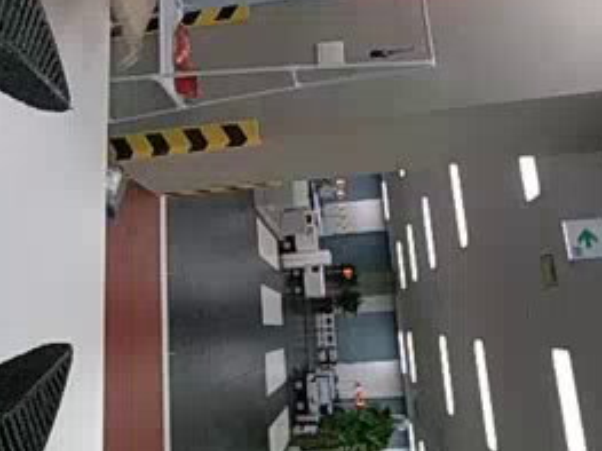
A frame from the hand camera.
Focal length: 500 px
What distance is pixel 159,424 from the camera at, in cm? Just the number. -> 289.5
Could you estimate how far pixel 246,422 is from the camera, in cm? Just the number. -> 508.1
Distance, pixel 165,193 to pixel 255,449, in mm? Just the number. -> 3542
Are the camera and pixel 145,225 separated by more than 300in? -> nope
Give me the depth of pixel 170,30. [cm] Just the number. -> 214.6
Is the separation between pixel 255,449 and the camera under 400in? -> yep
